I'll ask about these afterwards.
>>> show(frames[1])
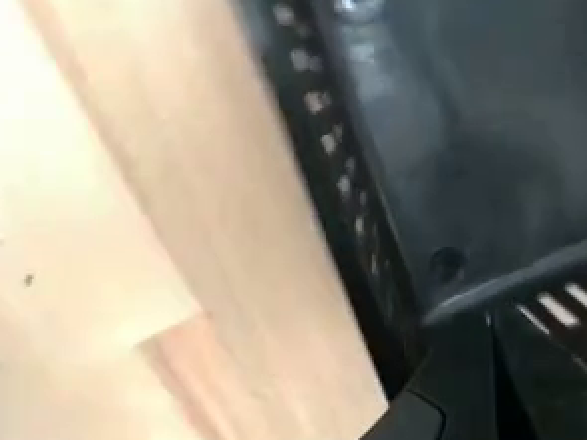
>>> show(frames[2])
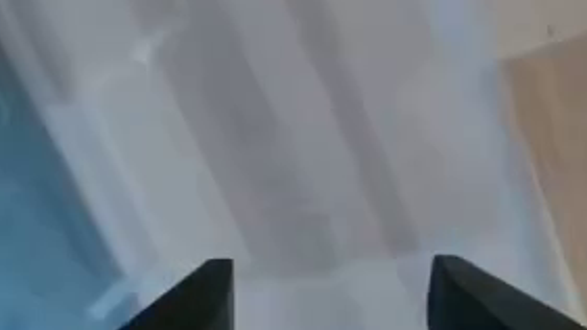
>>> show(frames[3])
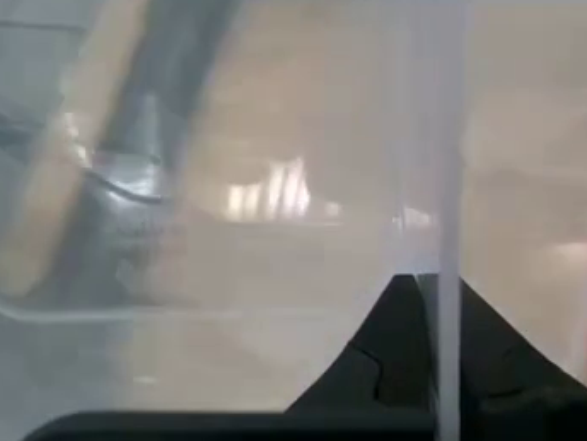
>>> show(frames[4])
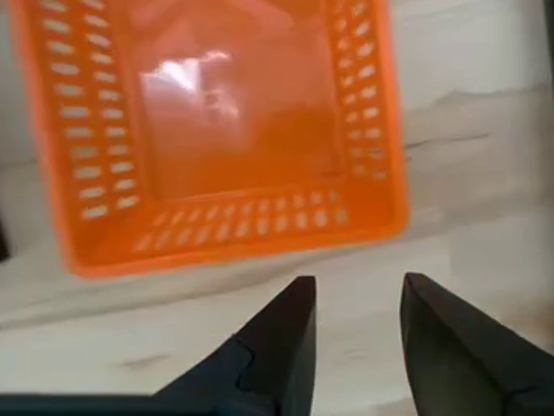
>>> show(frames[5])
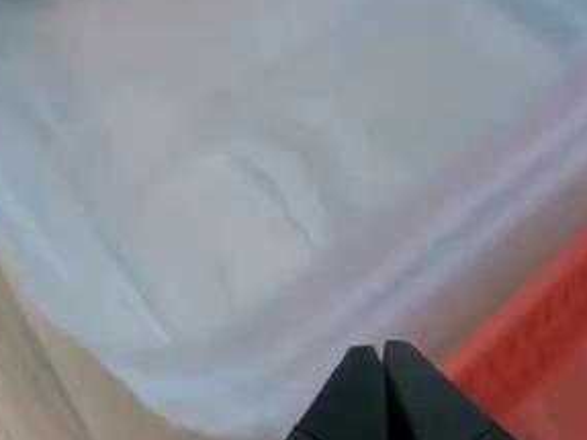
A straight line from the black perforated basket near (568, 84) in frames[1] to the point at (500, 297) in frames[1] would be 65 mm long.
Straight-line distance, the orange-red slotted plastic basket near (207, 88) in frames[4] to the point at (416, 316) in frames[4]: 155 mm.
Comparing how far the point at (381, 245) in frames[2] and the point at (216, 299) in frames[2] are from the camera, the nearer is the point at (216, 299) in frames[2].
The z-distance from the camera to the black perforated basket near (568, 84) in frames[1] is 177 mm.
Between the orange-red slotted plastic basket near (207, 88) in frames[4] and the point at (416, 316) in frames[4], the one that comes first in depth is the point at (416, 316) in frames[4].
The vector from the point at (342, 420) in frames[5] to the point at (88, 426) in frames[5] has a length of 223 mm.
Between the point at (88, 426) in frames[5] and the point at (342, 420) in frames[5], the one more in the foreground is the point at (342, 420) in frames[5].
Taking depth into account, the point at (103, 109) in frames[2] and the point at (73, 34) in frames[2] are 25 mm apart.
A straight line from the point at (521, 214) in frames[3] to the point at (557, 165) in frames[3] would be 31 mm long.
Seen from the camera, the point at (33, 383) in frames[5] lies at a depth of 282 mm.
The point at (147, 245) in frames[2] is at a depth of 231 mm.
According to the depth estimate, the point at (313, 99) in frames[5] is 347 mm from the camera.
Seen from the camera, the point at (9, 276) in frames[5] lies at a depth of 311 mm.
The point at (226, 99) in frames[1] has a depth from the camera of 184 mm.
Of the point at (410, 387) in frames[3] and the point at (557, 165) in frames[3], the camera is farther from the point at (557, 165) in frames[3].
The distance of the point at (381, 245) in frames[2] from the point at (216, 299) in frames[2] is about 112 mm.
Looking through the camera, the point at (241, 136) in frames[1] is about 185 mm away.
